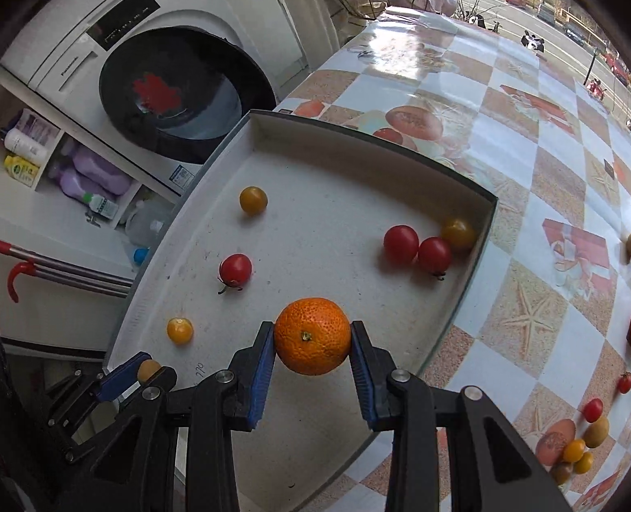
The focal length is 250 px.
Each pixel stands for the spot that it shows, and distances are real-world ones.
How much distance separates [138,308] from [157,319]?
22 millimetres

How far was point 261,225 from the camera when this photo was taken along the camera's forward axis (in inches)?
7.47

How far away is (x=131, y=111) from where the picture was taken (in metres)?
0.473

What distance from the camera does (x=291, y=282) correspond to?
0.169 m

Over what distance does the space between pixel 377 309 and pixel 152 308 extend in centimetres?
20.1

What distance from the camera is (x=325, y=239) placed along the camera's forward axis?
17.2cm

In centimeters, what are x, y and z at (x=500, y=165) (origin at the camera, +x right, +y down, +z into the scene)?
(15.2, -7.6, 15.4)

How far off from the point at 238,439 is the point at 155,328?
0.126 m

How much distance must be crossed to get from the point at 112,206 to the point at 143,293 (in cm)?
75.7

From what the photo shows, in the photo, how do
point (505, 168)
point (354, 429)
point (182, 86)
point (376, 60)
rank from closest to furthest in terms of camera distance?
point (354, 429), point (505, 168), point (376, 60), point (182, 86)

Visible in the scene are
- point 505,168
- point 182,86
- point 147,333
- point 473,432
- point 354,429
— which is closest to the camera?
point 473,432

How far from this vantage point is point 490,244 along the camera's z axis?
143 millimetres

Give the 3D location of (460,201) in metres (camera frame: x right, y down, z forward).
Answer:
(0.095, -0.037, 0.143)

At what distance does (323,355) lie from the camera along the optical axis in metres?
0.100

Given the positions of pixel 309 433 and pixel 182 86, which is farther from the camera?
pixel 182 86

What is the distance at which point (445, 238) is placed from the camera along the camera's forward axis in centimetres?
14.0

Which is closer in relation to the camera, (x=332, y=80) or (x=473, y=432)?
(x=473, y=432)

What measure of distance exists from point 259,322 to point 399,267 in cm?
10.1

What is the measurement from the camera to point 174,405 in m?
0.062

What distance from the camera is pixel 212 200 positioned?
0.693ft

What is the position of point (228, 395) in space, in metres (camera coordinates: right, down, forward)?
(-0.028, 0.044, 0.067)

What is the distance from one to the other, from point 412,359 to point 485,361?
0.052 meters

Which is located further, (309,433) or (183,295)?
(183,295)
